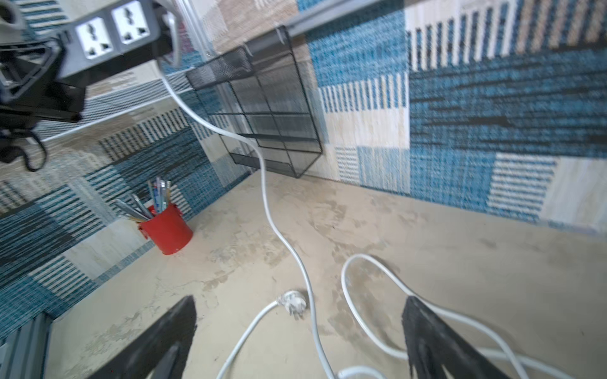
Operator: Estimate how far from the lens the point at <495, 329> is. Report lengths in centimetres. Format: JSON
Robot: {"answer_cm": 26.9}
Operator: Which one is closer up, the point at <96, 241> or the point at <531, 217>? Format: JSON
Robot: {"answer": "point at <531, 217>"}
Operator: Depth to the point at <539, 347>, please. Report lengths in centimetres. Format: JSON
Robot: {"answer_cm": 24.5}
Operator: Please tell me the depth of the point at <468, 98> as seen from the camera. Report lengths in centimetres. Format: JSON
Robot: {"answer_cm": 35.1}
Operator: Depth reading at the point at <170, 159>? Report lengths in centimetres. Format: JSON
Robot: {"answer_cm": 72.6}
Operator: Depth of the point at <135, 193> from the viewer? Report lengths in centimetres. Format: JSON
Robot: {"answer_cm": 67.5}
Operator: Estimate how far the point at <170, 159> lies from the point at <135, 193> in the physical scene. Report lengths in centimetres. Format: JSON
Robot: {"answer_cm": 14.3}
